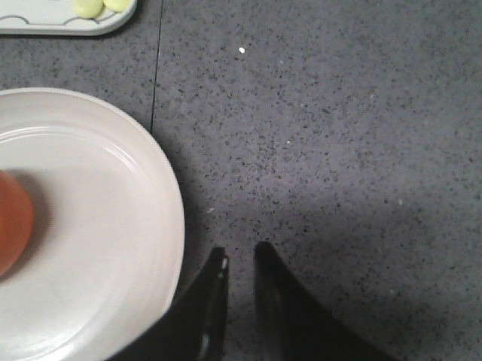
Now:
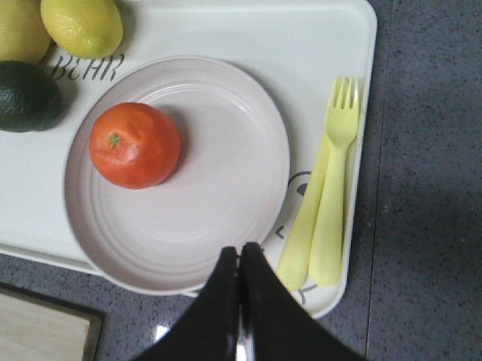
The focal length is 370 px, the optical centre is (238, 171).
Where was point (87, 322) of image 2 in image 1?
out of view
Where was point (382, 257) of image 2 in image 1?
out of view
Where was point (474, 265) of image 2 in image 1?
out of view
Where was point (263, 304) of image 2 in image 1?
on the gripper
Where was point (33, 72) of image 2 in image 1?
out of view
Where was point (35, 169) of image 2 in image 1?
out of view
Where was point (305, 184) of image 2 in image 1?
out of view
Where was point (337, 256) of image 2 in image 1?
out of view
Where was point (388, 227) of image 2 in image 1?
out of view
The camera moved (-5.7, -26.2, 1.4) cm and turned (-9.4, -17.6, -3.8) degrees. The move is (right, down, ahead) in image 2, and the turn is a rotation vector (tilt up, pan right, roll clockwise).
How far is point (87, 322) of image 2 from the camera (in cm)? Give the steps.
Match in image 1: out of view, so can't triangulate
Depth ≈ 30.0 cm
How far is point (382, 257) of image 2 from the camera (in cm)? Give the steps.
Match in image 1: out of view, so can't triangulate
Depth ≈ 26.8 cm
